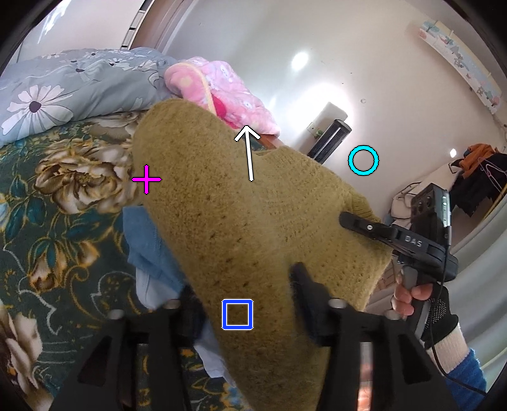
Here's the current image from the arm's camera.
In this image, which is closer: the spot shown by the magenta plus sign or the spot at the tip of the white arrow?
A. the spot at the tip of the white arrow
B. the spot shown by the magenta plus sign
B. the spot shown by the magenta plus sign

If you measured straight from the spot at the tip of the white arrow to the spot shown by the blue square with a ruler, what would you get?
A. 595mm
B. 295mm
A. 595mm

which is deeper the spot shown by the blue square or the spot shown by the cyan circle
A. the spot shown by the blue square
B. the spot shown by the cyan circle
B. the spot shown by the cyan circle

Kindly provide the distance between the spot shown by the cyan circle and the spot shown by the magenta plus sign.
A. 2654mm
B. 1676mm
B. 1676mm

